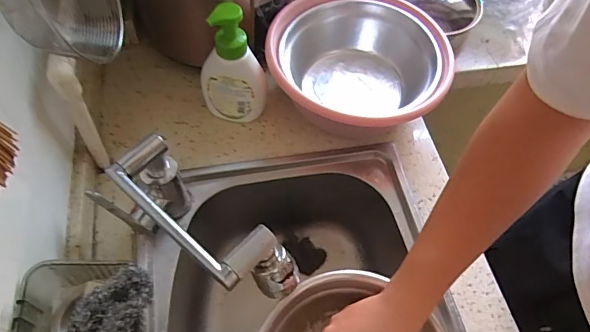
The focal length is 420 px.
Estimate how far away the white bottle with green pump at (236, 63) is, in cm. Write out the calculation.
Edge pixels: (214, 8), (251, 121)
Physical size ≈ 18.0 cm
Apparent size = √((251 - 214)² + (121 - 8)²) = 119 px
Depth = focal length × physical size / apparent size = 420 × 18.0 / 119 = 63.5 cm
